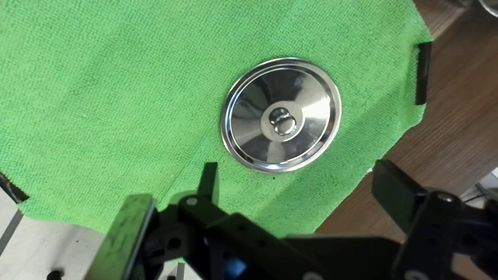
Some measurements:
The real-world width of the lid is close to 0.094 meters.
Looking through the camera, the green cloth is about 0.193 meters away.
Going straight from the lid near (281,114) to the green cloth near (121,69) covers 0.117 meters.
